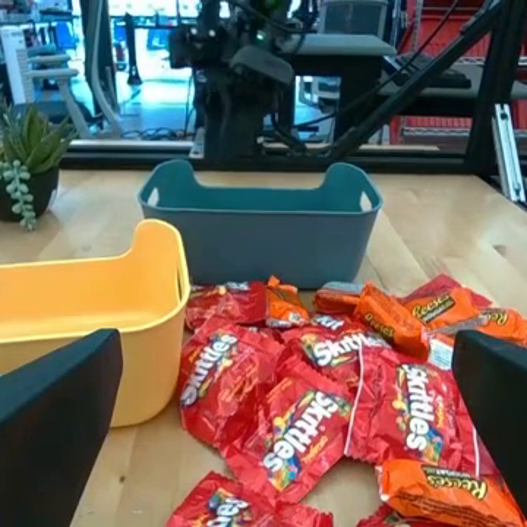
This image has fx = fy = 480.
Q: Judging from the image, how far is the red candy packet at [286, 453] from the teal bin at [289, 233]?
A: about 17.6 centimetres
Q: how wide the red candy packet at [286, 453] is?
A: about 5.1 centimetres
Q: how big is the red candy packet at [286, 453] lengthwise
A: about 7.9 centimetres
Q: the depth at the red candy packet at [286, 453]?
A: about 25.2 centimetres
